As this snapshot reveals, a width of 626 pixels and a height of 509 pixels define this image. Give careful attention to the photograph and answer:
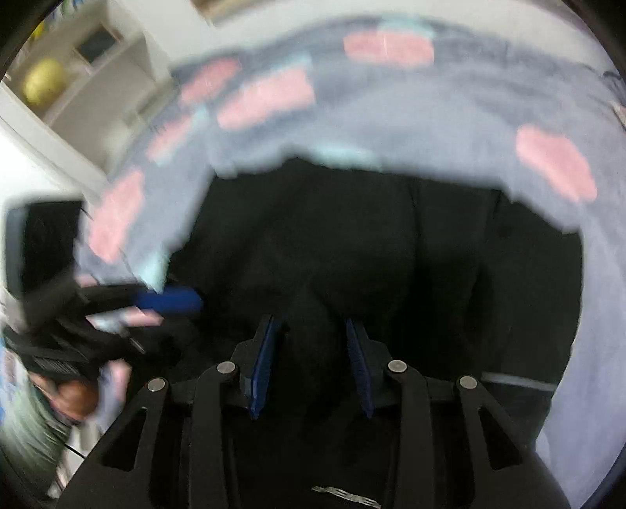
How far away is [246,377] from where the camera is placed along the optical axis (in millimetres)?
74

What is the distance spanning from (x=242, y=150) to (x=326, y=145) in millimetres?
146

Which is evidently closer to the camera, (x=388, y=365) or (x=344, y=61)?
(x=388, y=365)

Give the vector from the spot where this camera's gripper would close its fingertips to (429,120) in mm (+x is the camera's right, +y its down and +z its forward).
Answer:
(181, -248, 163)

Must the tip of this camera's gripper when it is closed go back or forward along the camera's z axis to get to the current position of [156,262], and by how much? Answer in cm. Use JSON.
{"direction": "forward", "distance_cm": 21.1}

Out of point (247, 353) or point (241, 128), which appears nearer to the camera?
point (247, 353)

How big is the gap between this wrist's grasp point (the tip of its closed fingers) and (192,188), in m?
0.36

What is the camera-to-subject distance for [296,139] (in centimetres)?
35.8

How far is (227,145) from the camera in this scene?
0.39 m

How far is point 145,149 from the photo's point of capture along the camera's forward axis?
62.5cm

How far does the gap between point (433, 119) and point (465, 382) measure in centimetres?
36.9

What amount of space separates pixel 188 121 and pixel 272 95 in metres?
0.32

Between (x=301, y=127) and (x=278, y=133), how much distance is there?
0.04 metres

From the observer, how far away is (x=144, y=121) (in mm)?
701

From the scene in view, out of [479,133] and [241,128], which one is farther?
[241,128]

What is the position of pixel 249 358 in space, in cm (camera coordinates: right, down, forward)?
(-2.4, 3.9, 8.5)

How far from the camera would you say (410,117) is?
1.005 feet

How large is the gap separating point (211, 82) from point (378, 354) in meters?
0.96

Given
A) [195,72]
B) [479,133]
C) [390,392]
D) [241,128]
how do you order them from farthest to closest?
[195,72] > [241,128] > [479,133] > [390,392]

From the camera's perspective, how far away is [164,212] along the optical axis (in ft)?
1.28

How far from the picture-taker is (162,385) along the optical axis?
0.213ft

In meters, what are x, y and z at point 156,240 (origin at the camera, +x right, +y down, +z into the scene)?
(-0.280, -0.032, 0.366)

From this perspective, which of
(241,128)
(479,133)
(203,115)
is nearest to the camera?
(479,133)

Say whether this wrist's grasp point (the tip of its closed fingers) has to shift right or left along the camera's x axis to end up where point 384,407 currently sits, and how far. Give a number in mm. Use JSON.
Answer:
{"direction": "right", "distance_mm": 22}

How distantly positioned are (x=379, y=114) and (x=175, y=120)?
68.4 cm

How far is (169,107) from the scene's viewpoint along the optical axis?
71.6cm

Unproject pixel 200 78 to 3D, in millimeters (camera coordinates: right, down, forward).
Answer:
(-449, -724, 681)
